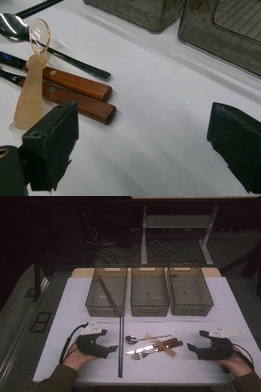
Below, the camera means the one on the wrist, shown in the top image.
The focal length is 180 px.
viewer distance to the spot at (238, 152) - 7.6 centimeters
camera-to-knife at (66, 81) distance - 16.0 centimeters
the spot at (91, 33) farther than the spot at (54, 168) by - 15.8 centimeters
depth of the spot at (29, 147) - 6.1 centimeters
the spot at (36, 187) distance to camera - 6.5 centimeters
